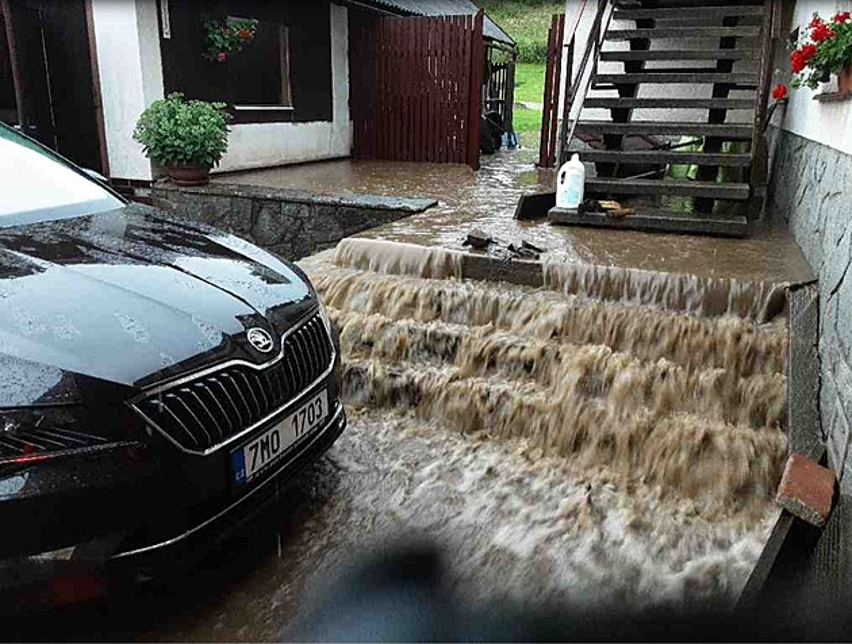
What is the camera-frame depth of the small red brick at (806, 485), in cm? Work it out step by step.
Edges: (816, 461), (797, 517)
Real size across the view ≈ 21.4 cm
Size in the image = √((816 − 797)² + (517 − 461)²) = 59 px
Focal length ≈ 670 px
Depth = focal length × real size / size in the image = 670 × 21.4 / 59 = 243.0 cm
